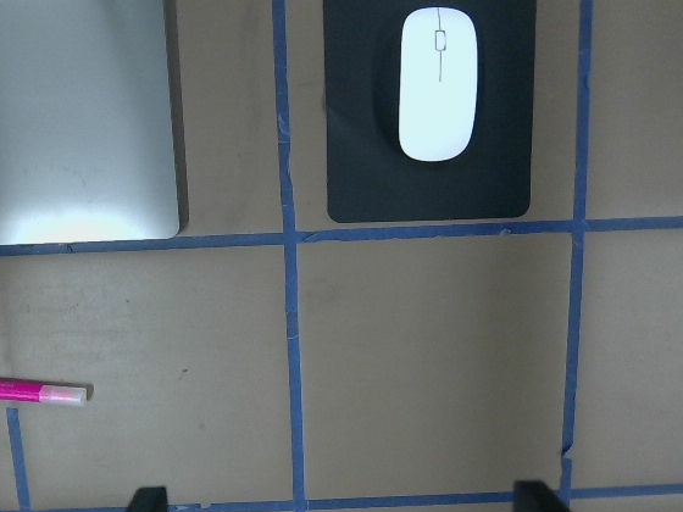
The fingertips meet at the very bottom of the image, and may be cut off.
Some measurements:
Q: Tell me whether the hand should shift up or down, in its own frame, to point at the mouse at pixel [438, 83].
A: up
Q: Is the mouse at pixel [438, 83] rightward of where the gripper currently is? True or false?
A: true
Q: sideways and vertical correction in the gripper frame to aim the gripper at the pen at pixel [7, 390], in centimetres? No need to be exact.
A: 26 centimetres left and 6 centimetres down
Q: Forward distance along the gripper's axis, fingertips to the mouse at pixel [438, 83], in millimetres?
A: 289 millimetres
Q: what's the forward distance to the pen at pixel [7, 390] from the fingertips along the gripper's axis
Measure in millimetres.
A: 315 millimetres
